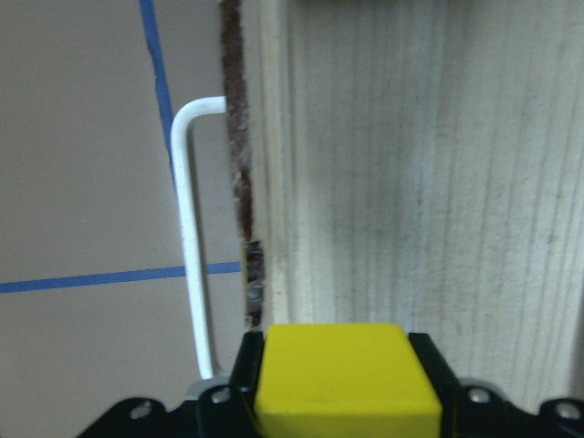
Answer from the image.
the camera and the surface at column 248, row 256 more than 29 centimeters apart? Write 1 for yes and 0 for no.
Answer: 0
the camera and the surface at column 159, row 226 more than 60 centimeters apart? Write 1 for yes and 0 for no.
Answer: 0
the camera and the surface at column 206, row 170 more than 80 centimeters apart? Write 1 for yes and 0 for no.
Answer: 0
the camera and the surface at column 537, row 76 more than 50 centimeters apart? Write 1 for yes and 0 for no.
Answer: 0
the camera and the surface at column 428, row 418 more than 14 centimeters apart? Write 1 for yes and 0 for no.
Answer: 0
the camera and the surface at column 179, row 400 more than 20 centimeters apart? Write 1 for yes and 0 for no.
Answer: 1
